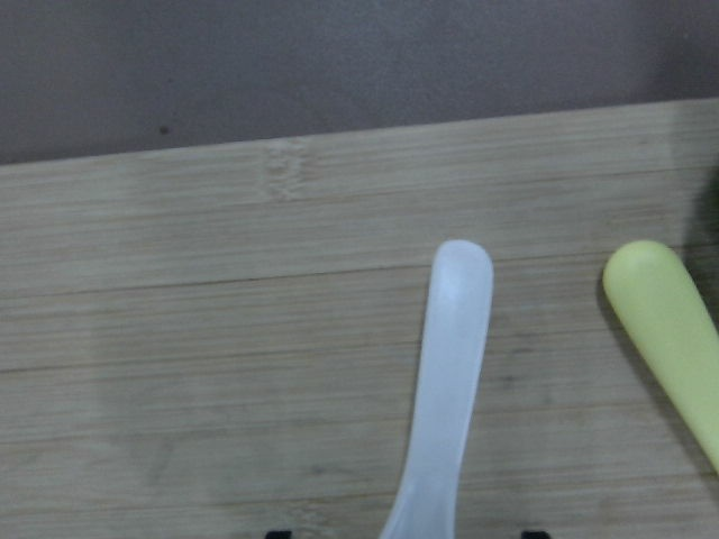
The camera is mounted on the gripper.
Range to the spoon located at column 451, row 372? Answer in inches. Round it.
6 in

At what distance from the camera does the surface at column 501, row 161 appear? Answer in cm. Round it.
15 cm

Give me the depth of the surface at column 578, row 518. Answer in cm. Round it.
15 cm

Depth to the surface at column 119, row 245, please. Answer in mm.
159 mm

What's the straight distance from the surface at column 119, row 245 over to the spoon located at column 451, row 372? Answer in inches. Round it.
4 in

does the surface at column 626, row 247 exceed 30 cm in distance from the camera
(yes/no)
No

